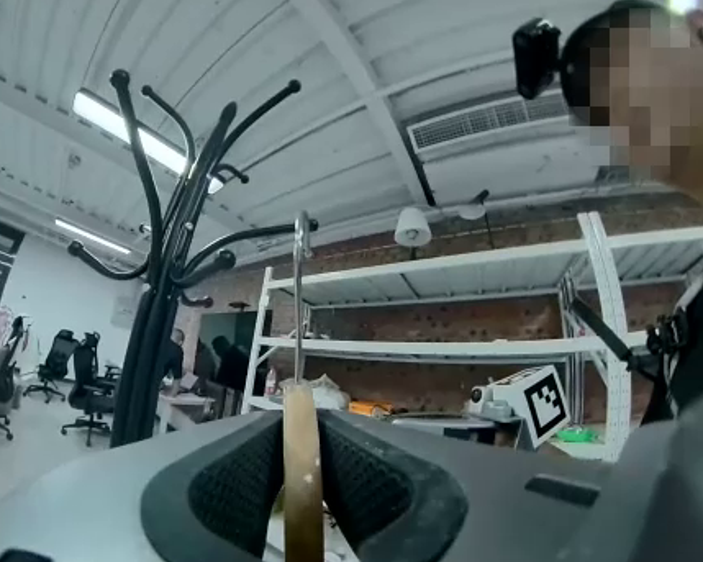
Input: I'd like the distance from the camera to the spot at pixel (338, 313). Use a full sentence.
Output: From where the picture was taken, the spot at pixel (338, 313) is about 2.16 metres away.
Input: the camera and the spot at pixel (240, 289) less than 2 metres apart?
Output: No.
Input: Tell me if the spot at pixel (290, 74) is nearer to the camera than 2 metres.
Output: Yes.
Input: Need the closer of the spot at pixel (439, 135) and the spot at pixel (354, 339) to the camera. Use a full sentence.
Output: Of the spot at pixel (354, 339) and the spot at pixel (439, 135), the one nearer the lens is the spot at pixel (439, 135).
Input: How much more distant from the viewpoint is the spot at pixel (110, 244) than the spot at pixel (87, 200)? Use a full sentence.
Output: Compared with the spot at pixel (87, 200), the spot at pixel (110, 244) is farther from the lens by 0.42 metres.
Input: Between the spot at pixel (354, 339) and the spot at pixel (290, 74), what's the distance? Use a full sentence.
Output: In the real scene, the spot at pixel (354, 339) and the spot at pixel (290, 74) are separated by 1.94 metres, point to point.
